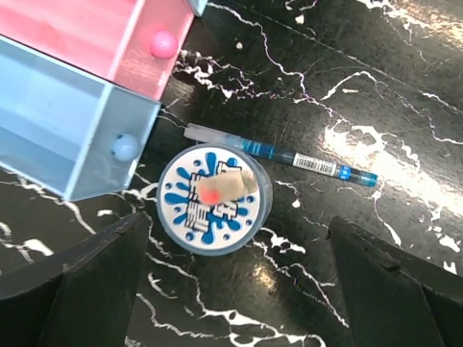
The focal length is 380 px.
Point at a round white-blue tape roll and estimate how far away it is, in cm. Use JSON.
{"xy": [208, 231], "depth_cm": 21.4}
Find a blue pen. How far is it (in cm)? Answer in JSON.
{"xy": [198, 133], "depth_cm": 27.3}
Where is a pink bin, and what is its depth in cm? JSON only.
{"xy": [98, 7], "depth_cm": 29.3}
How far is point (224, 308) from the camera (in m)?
0.28
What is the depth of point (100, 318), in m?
0.10
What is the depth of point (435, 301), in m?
0.07
